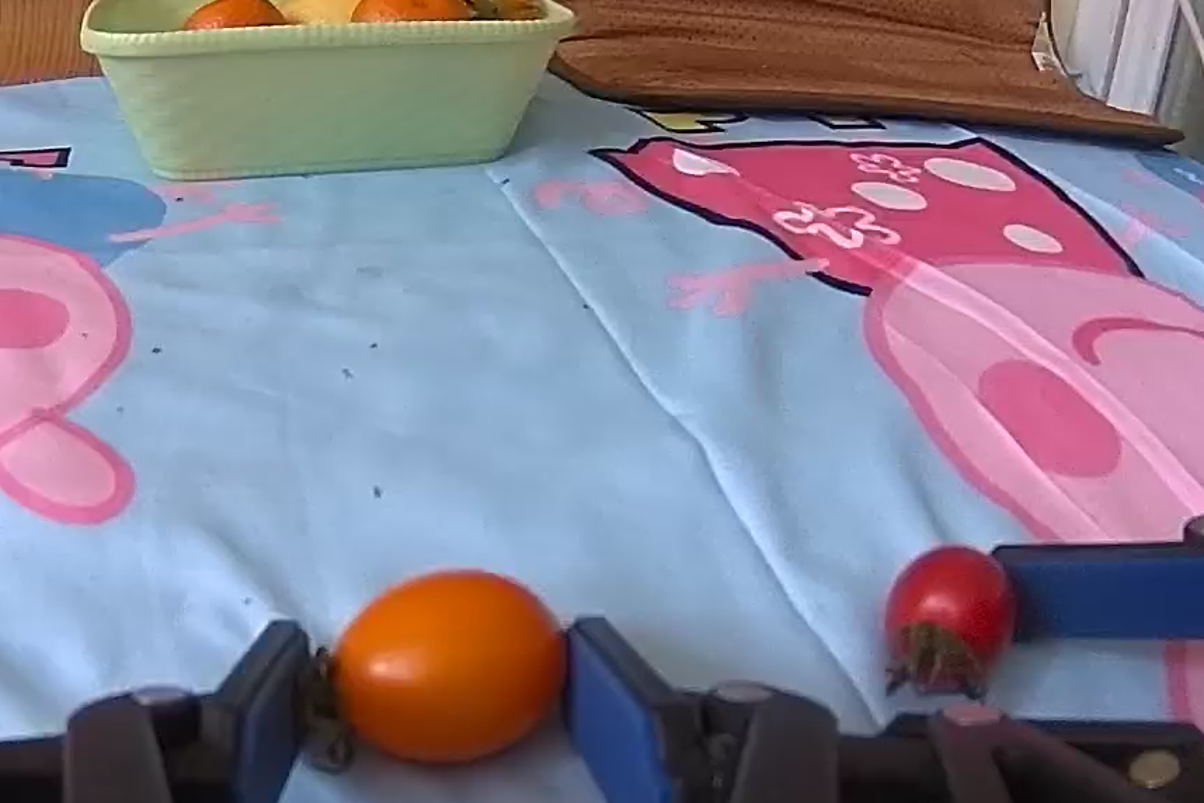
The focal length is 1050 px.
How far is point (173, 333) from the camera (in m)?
0.254
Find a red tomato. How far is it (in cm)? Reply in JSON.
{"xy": [949, 604], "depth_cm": 16.0}
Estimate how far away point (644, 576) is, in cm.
18.9
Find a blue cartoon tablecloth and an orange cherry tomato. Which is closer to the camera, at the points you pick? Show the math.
Blue cartoon tablecloth: pixel (425, 353), depth: about 25.0 cm
Orange cherry tomato: pixel (451, 668), depth: about 14.2 cm
Comparison: 14.2 < 25.0
Closer: orange cherry tomato
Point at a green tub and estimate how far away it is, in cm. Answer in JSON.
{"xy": [326, 79], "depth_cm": 32.5}
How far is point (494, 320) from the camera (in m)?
0.264
